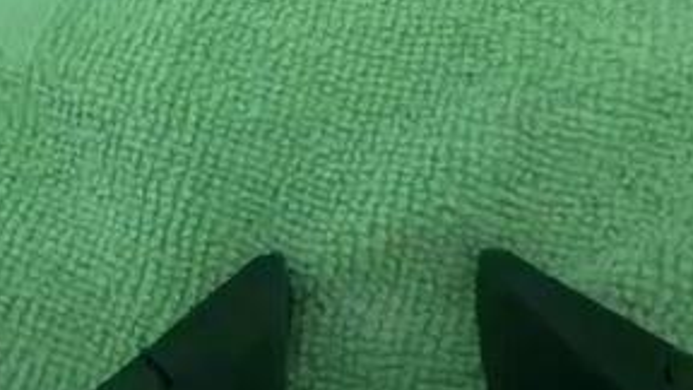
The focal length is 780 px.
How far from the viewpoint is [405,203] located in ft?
0.337

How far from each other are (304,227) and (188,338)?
2.9 cm

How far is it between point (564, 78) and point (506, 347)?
36 mm

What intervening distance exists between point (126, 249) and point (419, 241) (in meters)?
0.039

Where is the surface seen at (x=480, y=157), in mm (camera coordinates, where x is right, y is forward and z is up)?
(17, 103, 5)

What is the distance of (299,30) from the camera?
0.108m

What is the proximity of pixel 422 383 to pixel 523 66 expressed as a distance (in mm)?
43

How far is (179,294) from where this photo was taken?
10.4 cm

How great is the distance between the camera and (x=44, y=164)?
0.107m

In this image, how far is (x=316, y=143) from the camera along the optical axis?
0.345ft

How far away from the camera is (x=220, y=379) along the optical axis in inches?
2.74

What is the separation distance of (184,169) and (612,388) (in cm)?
6.1

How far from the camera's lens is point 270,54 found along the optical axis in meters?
0.108

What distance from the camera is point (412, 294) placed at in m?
0.102

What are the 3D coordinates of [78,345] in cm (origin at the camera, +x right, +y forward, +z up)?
(-3.5, 10.2, -2.0)

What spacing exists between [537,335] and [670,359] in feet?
0.049

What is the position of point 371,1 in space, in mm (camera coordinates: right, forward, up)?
(3, 109, 27)

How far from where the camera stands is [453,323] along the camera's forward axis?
102mm
